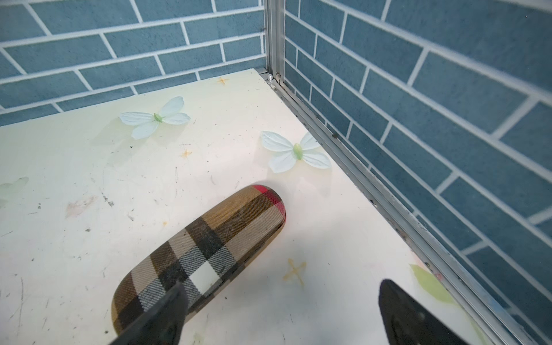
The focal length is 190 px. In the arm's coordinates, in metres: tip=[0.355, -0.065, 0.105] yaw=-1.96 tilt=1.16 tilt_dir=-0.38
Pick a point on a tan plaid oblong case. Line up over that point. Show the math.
Tan plaid oblong case: at (203, 254)
Going straight down, the gripper lands at: (279, 316)
Error right in the picture: about -0.063 m
Error up in the picture: about 0.035 m
Picture right, in the arm's axes = (cos(yaw), sin(yaw)) = (cos(-1.96), sin(-1.96)) = (-0.379, -0.925)
Picture up, in the arm's axes = (-sin(yaw), cos(yaw)) = (0.925, -0.379)
Move = error right * picture right + error up * picture up = -0.063 * (-0.379, -0.925) + 0.035 * (0.925, -0.379) = (0.056, 0.045) m
Goal = tip + move = (0.355, -0.065) + (0.056, 0.045) = (0.411, -0.020) m
Distance to move = sqrt(0.056^2 + 0.045^2) = 0.072 m
Lined up to begin with (within 0.02 m)? 0.072 >= 0.02, so no
